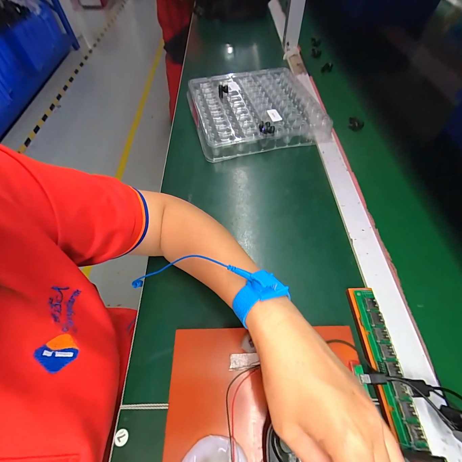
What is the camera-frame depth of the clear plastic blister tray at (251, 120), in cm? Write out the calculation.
Edge pixels: (198, 138), (328, 115)
True size across the line of sight ≈ 30.0 cm
Apparent size = sqrt((328 - 198)^2 + (138 - 115)^2) = 132 px
Focal length ≈ 240 px
Distance from the camera = focal length * true size / apparent size = 240 * 30.0 / 132 = 54.5 cm
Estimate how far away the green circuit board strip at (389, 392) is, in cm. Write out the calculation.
Edge pixels: (357, 288), (414, 450)
True size across the line of sight ≈ 18.5 cm
Apparent size = sqrt((414 - 357)^2 + (450 - 288)^2) = 172 px
Distance from the camera = focal length * true size / apparent size = 240 * 18.5 / 172 = 25.8 cm
